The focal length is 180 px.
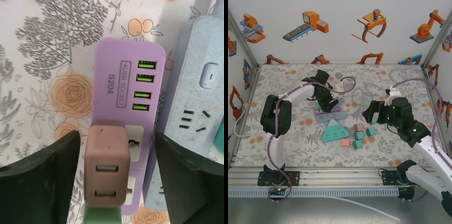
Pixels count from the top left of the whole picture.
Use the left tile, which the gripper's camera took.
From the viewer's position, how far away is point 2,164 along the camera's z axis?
0.193 metres

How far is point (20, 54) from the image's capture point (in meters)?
0.153

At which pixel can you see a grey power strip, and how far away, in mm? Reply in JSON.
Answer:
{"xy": [205, 79], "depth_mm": 131}

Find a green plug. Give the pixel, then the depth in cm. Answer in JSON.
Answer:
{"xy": [103, 217], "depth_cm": 11.5}

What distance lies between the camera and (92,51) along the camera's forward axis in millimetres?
152

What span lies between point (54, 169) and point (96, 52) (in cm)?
7.8

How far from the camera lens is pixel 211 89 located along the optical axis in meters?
0.134

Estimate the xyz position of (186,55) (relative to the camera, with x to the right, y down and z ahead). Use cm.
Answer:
(5.2, -3.9, 12.6)

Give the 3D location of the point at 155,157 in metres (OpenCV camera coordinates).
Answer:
(0.037, 0.039, 0.157)

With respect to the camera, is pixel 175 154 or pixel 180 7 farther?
pixel 180 7

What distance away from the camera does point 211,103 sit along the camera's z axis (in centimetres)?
13.9

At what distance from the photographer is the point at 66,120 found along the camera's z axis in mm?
174

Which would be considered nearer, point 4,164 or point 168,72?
point 168,72

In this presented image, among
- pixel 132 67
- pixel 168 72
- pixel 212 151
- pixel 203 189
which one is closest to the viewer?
pixel 203 189

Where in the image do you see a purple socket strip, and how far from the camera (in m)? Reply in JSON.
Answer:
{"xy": [122, 64], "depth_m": 0.126}

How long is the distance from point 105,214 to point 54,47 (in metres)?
0.131

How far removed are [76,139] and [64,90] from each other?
50 mm

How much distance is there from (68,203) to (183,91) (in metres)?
0.111

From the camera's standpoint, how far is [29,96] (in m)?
0.166

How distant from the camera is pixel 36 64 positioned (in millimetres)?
156

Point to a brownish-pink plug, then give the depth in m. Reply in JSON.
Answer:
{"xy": [107, 164], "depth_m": 0.100}
